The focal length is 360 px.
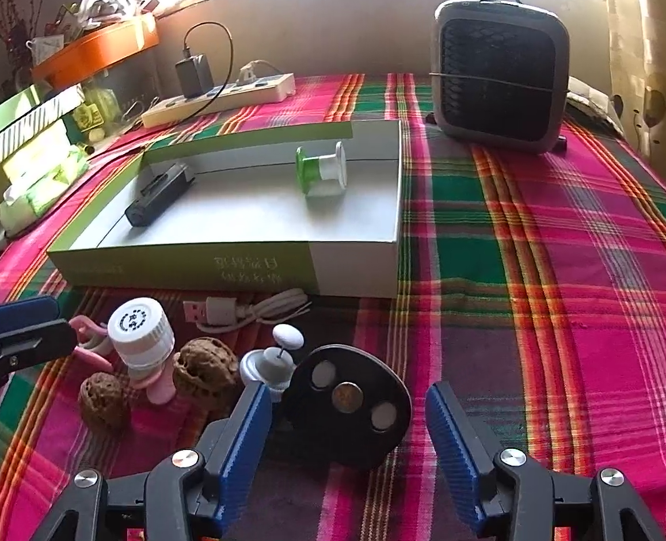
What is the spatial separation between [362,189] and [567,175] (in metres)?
0.173

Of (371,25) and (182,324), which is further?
(371,25)

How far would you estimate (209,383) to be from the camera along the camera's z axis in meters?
0.125

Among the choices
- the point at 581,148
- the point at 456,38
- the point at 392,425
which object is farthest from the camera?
the point at 581,148

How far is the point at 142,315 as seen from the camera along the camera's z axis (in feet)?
0.429

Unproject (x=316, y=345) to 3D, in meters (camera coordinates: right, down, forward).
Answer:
(-0.007, 0.033, 0.156)

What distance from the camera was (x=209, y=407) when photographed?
0.421 feet

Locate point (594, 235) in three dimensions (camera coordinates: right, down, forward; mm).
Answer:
(169, -26, 184)

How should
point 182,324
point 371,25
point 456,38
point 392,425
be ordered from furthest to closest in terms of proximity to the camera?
point 371,25 → point 456,38 → point 182,324 → point 392,425

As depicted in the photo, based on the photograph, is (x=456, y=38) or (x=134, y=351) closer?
(x=134, y=351)

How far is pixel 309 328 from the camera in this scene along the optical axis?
0.163 meters

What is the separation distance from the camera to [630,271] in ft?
0.520

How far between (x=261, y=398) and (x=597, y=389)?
13.8 centimetres

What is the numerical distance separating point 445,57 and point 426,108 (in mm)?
127

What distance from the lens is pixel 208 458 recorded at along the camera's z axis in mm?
74

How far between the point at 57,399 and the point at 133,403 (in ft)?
0.206

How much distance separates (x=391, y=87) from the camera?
1.453 feet

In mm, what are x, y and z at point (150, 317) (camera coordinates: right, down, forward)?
(-74, 18, 130)

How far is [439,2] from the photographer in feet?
1.461

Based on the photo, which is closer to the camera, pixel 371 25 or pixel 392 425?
pixel 392 425

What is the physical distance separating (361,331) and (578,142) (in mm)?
321

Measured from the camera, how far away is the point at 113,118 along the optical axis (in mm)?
540

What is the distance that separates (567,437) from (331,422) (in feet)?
0.309
